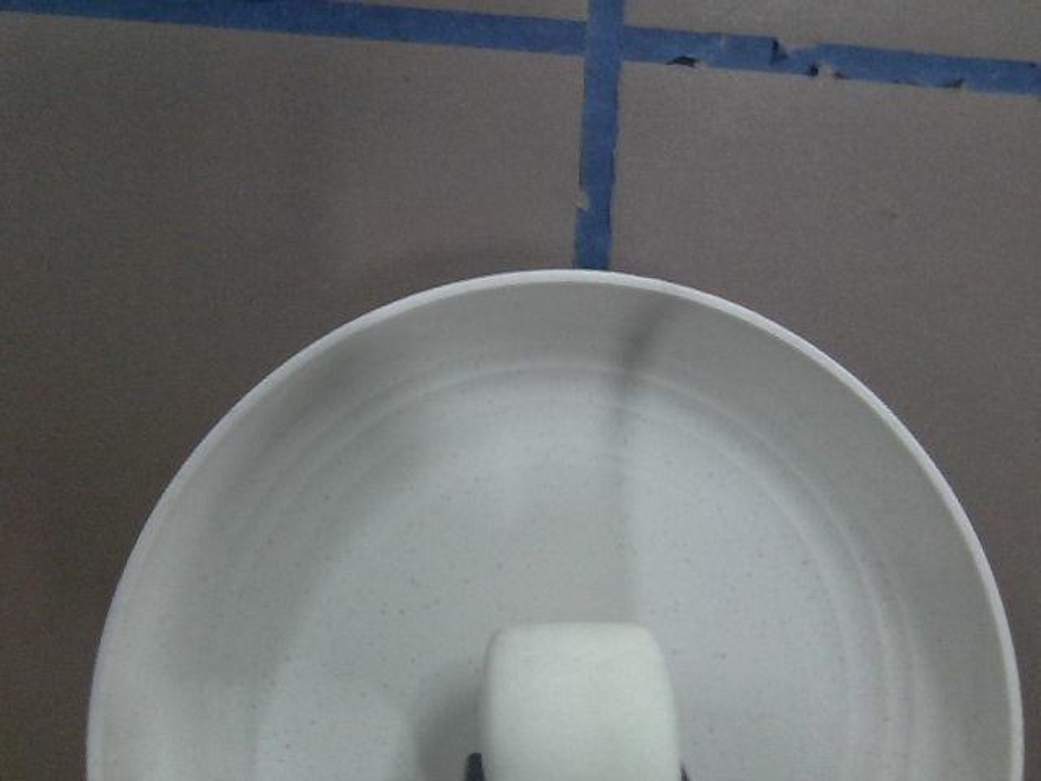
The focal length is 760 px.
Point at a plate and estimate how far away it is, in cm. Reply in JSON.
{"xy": [532, 446], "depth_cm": 18.7}
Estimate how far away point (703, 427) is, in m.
0.187
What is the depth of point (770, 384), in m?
0.178
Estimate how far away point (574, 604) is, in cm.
18.5
